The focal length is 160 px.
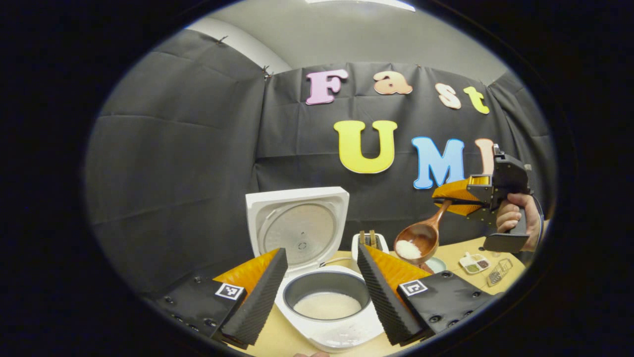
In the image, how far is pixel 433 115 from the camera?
2.283ft

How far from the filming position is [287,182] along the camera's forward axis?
91.6 cm

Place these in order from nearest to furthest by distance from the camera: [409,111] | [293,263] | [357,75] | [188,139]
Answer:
[293,263] < [188,139] < [409,111] < [357,75]

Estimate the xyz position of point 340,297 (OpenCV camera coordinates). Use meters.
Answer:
(0.069, 0.411, 0.354)

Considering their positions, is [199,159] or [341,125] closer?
[199,159]

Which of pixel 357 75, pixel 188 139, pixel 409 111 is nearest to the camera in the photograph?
pixel 188 139

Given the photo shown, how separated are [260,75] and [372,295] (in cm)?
143.4

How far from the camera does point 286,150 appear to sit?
92.1 centimetres

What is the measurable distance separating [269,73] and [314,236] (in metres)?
1.439

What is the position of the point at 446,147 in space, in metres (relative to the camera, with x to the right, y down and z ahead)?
(0.738, -0.212, 0.675)

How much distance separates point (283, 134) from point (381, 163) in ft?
2.011

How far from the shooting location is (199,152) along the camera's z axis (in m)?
0.577

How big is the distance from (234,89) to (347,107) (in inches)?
28.55

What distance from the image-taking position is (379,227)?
0.800m

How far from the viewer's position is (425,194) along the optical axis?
72.6 centimetres

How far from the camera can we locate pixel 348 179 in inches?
33.18

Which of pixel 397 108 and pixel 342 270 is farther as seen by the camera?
pixel 397 108

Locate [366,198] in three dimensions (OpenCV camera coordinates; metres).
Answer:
(0.262, 0.114, 0.820)

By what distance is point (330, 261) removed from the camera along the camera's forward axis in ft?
2.250

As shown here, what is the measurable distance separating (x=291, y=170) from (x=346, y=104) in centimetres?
56.5

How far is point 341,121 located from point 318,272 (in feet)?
2.782

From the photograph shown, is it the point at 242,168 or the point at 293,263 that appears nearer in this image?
the point at 293,263

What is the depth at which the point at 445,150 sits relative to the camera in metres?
0.677
